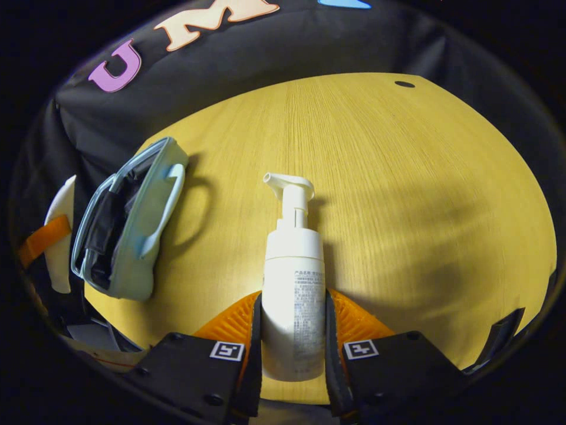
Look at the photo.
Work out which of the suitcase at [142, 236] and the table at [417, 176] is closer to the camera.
table
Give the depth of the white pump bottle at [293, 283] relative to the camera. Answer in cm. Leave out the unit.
11.4
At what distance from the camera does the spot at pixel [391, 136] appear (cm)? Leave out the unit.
22.7
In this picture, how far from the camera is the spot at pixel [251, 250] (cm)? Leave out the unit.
20.7
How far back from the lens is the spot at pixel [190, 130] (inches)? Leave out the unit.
18.8
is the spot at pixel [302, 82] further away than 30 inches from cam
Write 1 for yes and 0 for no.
0
